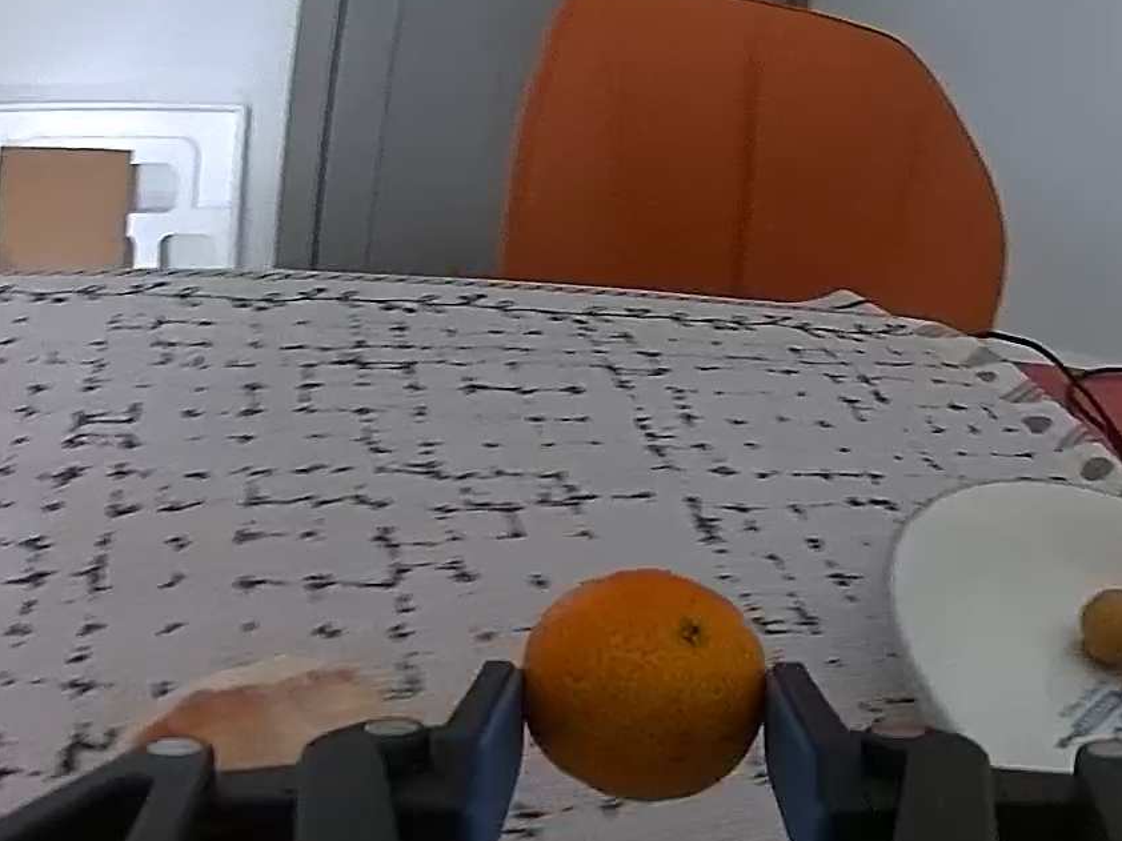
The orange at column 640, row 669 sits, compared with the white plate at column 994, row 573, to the left in the photo.
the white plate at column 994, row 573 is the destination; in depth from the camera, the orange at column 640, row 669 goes farther
